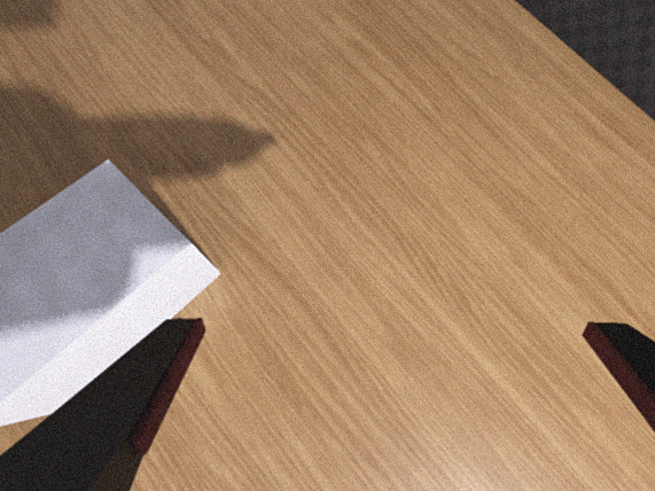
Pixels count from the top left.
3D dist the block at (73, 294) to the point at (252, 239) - 3.8 inches.
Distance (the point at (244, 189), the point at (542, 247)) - 8.1 inches.
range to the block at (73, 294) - 5.7 inches.
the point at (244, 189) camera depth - 9.1 inches.
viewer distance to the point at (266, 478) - 7.3 inches.
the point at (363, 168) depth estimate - 9.6 inches.
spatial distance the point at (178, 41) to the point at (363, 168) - 6.6 inches.
